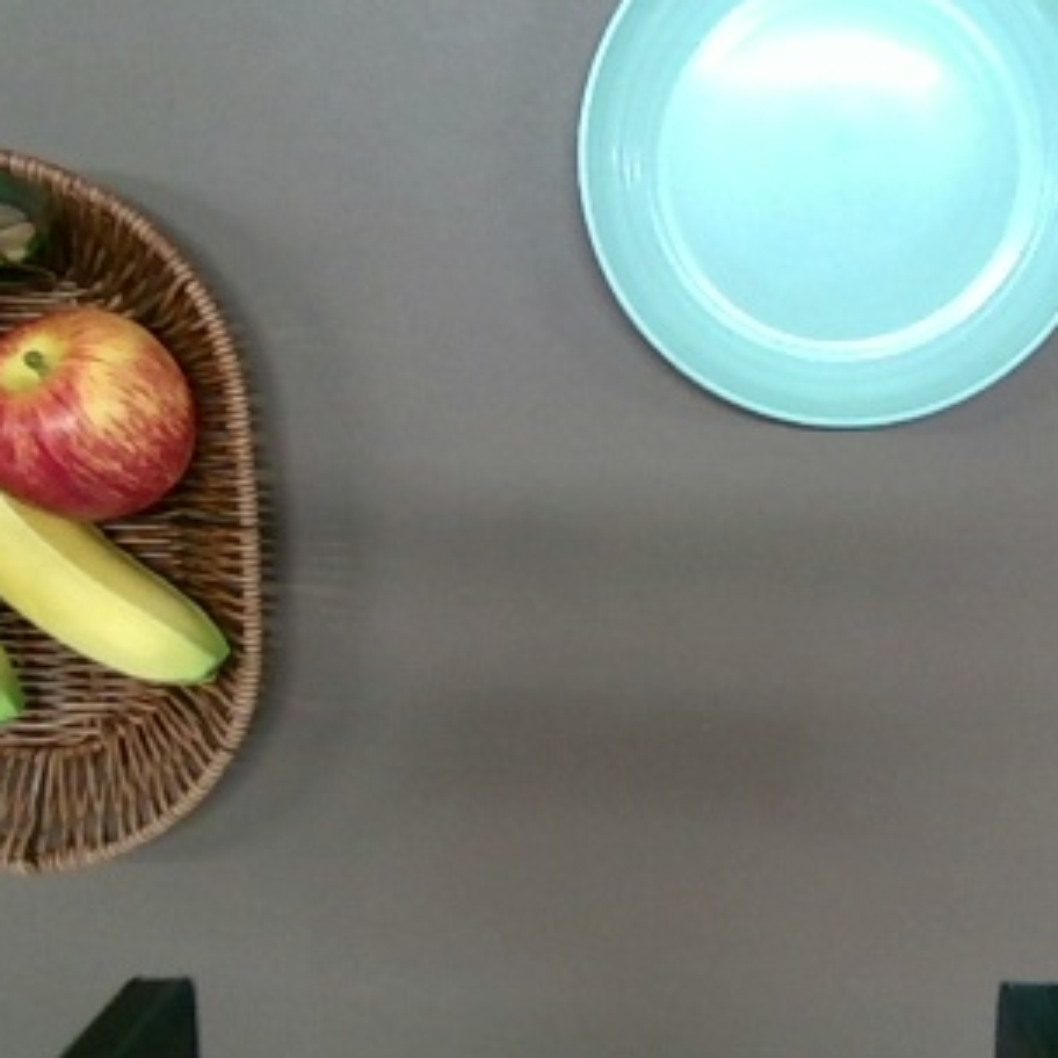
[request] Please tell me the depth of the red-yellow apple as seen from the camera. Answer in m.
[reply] 0.457
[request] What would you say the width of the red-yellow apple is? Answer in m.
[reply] 0.078
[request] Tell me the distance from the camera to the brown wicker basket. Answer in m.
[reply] 0.543
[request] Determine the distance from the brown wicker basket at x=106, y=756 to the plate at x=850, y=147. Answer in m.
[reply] 0.381
